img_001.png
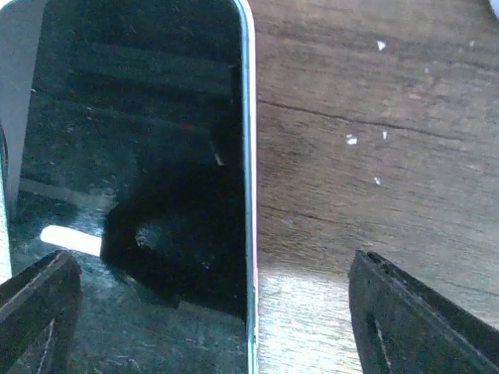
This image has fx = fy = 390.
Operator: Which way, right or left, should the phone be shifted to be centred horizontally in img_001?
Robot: right
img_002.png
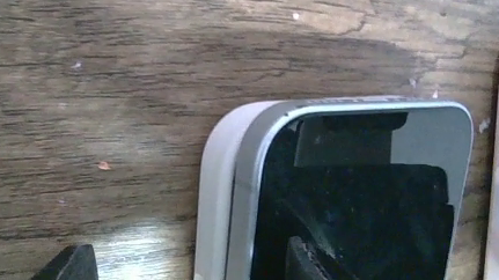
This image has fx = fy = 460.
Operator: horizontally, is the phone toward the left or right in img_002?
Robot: right
